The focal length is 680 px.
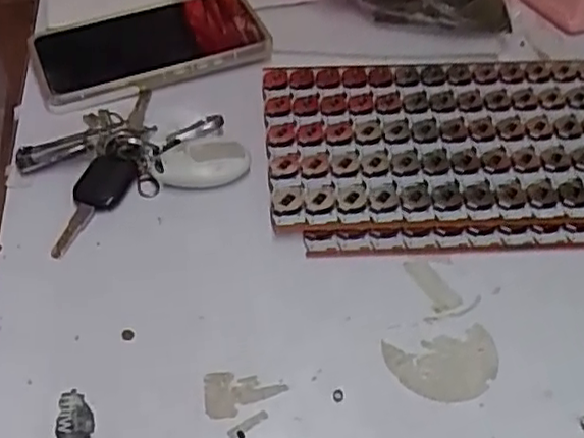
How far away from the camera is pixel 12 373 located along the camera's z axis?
312mm

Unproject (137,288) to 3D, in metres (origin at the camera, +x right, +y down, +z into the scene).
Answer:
(-0.082, 0.037, 0.355)

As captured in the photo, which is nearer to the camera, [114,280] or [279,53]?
[114,280]

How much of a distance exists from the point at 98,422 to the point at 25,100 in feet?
0.894

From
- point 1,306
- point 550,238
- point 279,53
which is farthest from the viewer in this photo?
point 279,53

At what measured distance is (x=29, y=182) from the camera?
0.402 meters

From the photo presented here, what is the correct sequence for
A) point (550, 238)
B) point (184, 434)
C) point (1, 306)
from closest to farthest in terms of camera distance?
1. point (184, 434)
2. point (1, 306)
3. point (550, 238)

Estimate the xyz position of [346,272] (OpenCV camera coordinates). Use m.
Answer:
(0.029, 0.028, 0.363)

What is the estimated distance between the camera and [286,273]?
14.12 inches

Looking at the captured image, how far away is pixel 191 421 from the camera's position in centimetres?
29.9

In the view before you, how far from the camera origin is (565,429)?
0.305 metres

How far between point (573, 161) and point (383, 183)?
11.6 centimetres

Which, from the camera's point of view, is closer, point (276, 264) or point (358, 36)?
point (276, 264)

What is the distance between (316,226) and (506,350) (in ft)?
0.376

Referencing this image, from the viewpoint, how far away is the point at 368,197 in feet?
1.256

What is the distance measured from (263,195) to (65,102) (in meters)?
0.160

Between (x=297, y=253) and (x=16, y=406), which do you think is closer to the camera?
(x=16, y=406)

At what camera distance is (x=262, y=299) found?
34.4 cm

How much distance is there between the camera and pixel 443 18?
0.490m

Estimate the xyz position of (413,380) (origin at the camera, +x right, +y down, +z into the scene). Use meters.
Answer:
(0.056, 0.075, 0.319)

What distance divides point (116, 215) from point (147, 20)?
21.0 centimetres

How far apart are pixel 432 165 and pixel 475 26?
0.142 meters

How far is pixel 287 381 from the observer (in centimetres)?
31.5
